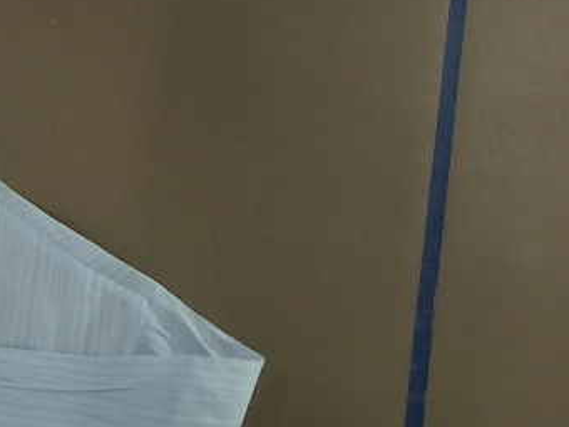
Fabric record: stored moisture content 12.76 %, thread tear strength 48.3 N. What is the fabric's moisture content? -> The fabric's moisture content is 12.76 %.
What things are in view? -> A pale folded piece of fabric and a strip of dark blue tape on a brown surface.
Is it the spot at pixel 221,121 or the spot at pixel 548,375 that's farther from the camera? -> The spot at pixel 221,121
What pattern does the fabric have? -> Fine, thin stripes
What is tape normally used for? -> It is normally used for sticking things together or marking out areas.
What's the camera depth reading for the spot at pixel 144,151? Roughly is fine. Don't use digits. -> Forty-five centimetres
